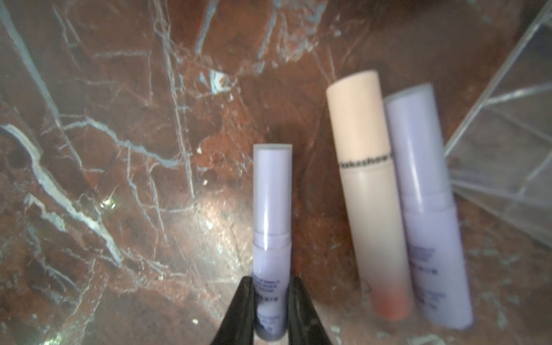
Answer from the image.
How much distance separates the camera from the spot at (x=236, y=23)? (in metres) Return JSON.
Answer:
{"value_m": 0.09}
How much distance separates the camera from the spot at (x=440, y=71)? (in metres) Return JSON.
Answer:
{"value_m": 0.08}
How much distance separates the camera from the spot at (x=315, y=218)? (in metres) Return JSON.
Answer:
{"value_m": 0.09}
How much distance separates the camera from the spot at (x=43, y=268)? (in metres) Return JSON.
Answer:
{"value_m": 0.13}
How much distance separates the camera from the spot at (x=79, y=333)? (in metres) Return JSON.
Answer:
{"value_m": 0.13}
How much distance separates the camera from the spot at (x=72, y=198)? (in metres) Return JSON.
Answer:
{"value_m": 0.12}
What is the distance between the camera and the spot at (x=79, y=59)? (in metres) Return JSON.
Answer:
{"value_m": 0.11}
